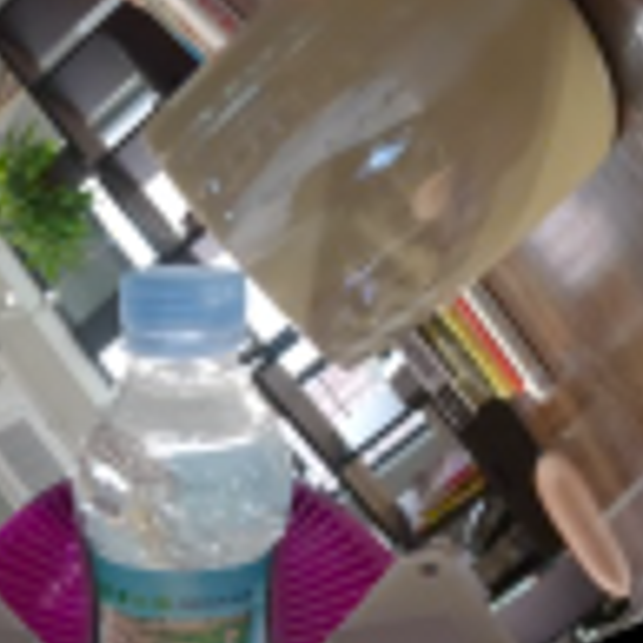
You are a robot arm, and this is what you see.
Which of these two is further from the camera: the point at x=82, y=308, the point at x=639, y=394? Answer in a sentence.
Answer: Of the point at x=82, y=308 and the point at x=639, y=394, the more remote from the camera is the point at x=82, y=308.
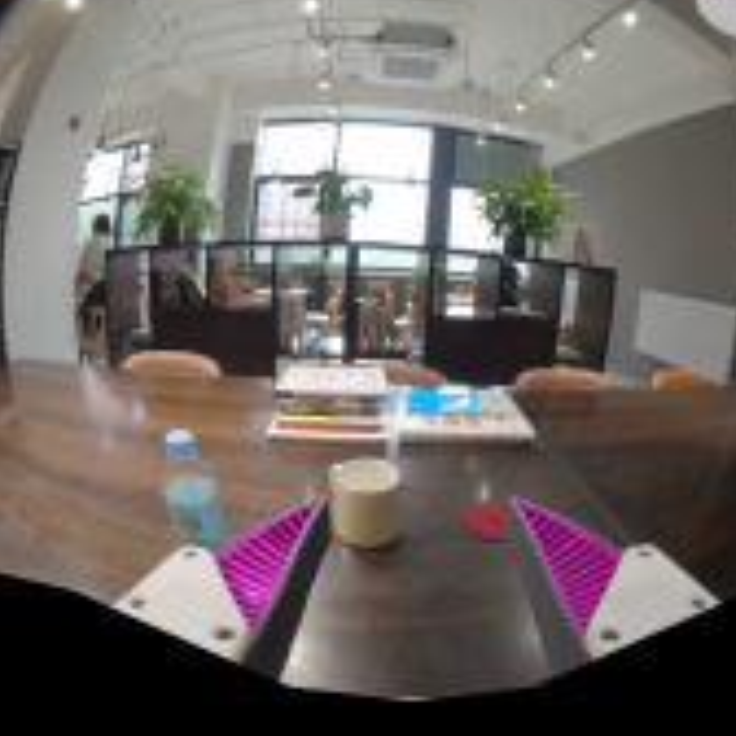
Which of these two is further from the camera: the point at x=435, y=238, the point at x=580, y=317? Answer in a sentence.
Answer: Of the point at x=435, y=238 and the point at x=580, y=317, the more remote from the camera is the point at x=435, y=238.
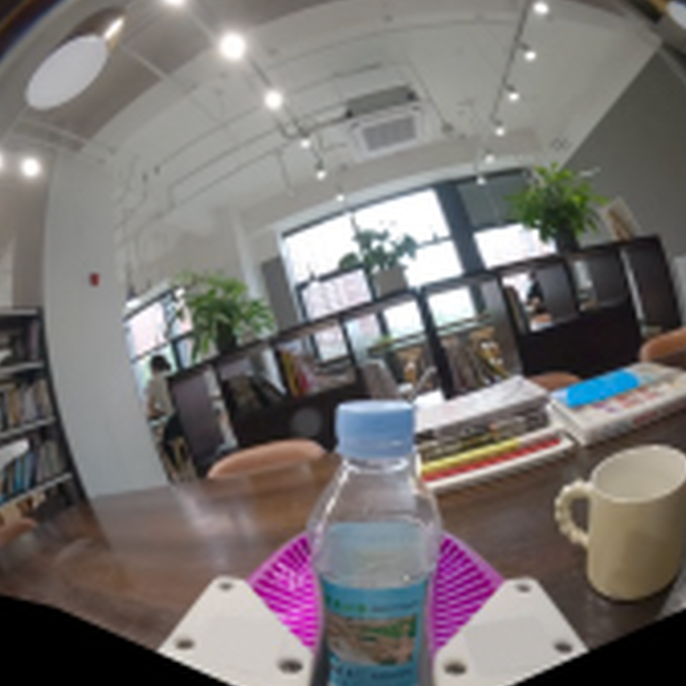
Which of these two is further from the camera: the point at x=189, y=373, the point at x=492, y=296? Answer in a sentence.
Answer: Of the point at x=189, y=373 and the point at x=492, y=296, the more remote from the camera is the point at x=189, y=373.
